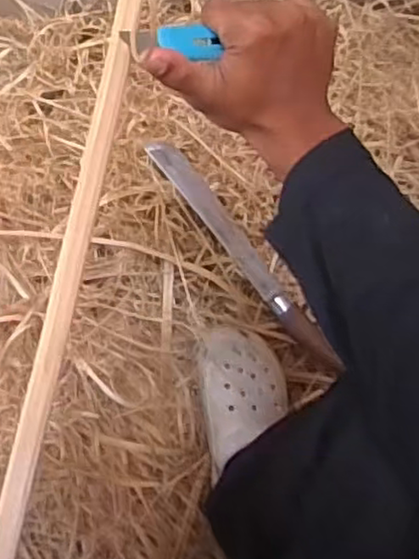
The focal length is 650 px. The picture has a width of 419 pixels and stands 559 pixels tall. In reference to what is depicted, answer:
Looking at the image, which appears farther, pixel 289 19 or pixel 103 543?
pixel 103 543

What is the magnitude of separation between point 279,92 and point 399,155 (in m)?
0.599

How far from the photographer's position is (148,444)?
0.791m

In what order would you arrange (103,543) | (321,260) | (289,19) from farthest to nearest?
(103,543) > (321,260) > (289,19)

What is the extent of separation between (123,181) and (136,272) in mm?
128

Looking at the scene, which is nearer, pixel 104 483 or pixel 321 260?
pixel 321 260

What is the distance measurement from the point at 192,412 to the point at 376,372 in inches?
17.24

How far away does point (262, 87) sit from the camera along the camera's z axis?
396mm

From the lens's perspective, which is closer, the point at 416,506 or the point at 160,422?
the point at 416,506

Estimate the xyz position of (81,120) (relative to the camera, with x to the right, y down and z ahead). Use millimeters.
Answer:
(-178, -219, 864)

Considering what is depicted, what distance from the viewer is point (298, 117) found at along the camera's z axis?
1.346ft

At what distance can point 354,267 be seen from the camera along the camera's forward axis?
413 mm

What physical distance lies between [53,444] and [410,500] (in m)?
0.465

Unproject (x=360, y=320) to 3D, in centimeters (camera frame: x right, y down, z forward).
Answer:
(8.8, 2.2, 42.0)

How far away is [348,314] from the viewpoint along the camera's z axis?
16.81 inches

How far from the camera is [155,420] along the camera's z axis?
798 mm

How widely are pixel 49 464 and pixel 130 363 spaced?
0.148 metres

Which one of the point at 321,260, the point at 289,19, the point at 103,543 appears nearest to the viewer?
the point at 289,19

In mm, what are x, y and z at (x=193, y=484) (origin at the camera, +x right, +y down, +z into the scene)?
(-25, 242, 828)

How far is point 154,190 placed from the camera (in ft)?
2.718

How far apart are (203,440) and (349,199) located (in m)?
0.498

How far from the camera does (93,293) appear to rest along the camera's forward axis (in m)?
0.806

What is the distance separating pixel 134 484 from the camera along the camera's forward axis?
78.7 centimetres
